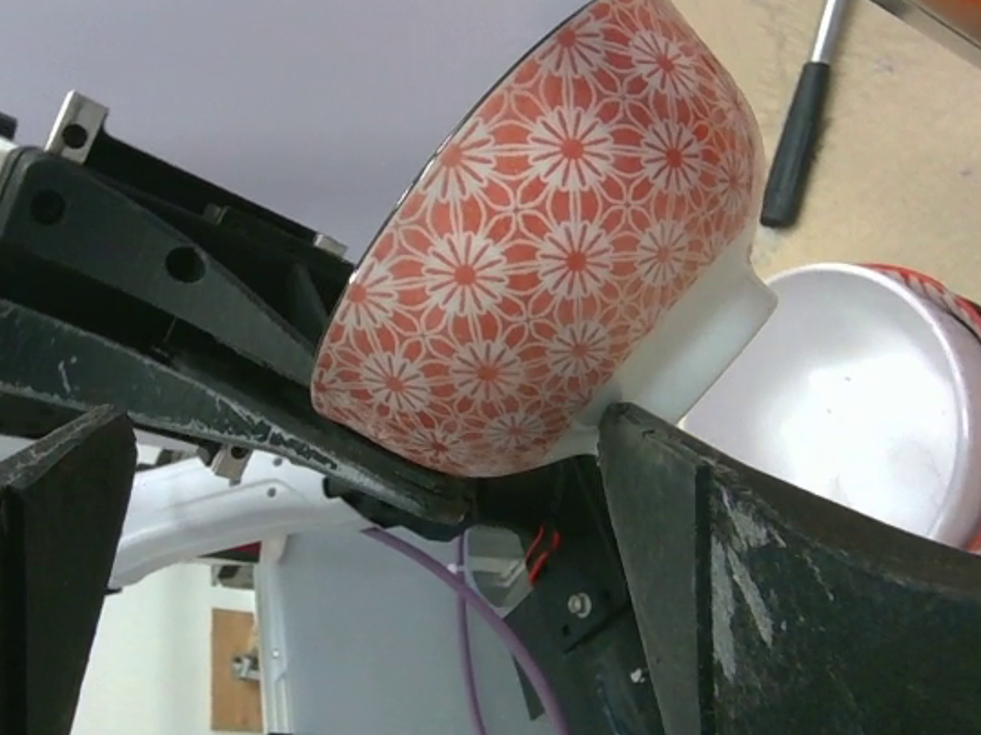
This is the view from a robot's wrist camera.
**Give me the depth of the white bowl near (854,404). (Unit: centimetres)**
Around 28.1 cm.

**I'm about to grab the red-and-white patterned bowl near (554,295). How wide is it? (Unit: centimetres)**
Around 9.2 cm.

